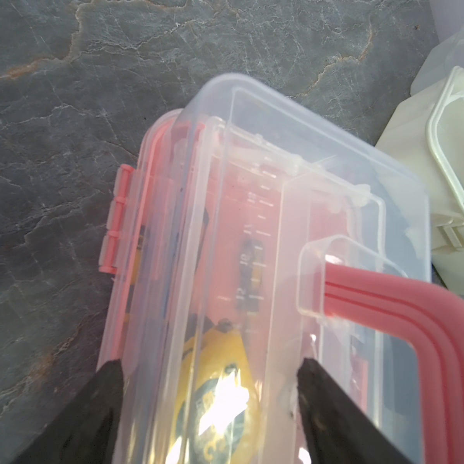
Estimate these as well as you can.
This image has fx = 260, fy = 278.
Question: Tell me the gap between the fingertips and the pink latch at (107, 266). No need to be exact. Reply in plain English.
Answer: About 10 cm.

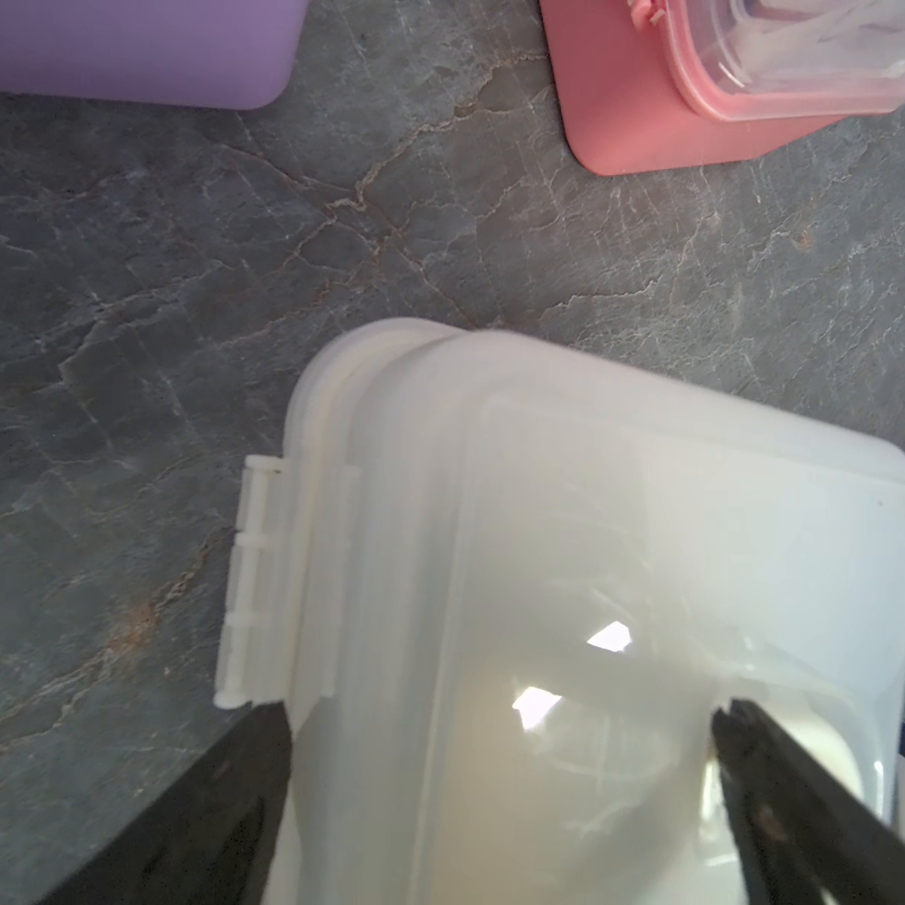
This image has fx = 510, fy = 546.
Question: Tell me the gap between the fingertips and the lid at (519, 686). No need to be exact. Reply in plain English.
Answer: About 2 cm.

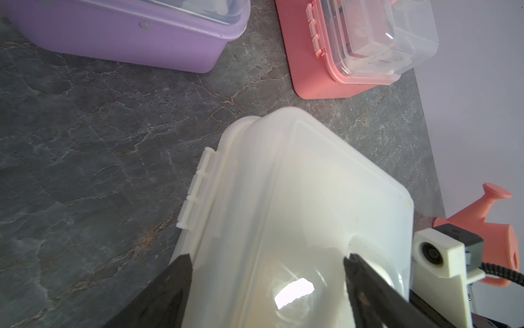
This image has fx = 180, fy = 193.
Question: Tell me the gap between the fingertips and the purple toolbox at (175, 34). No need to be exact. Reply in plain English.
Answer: About 16 cm.

